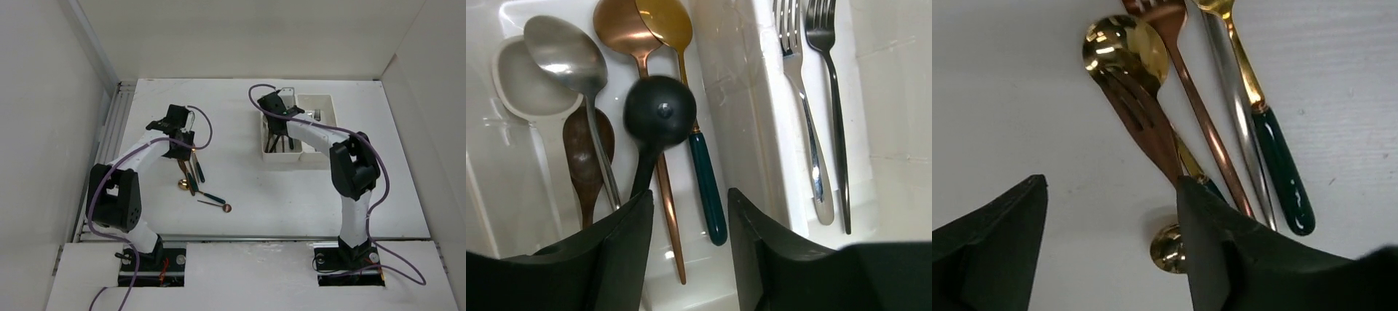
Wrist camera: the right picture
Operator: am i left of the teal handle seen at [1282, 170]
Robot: Yes.
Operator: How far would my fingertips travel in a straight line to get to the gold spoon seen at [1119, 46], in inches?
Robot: Around 2.7 inches to the gold spoon seen at [1119, 46].
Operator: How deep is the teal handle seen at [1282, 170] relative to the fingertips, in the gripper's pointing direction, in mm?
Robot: Approximately 33 millimeters.
